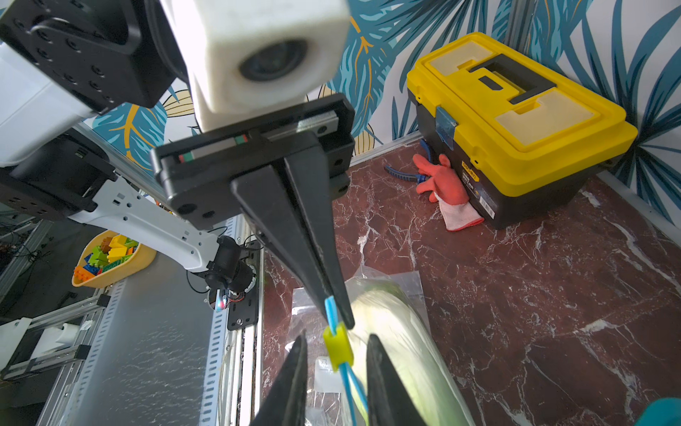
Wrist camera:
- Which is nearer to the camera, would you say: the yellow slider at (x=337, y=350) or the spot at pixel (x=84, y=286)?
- The yellow slider at (x=337, y=350)
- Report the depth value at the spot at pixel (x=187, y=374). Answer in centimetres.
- ~51 cm
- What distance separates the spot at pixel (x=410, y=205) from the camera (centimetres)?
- ~55 cm
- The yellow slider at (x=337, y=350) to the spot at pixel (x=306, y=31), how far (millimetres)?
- ~101 mm
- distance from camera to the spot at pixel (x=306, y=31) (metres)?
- ~0.06 m
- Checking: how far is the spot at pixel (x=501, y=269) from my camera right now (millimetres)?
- ~419 mm
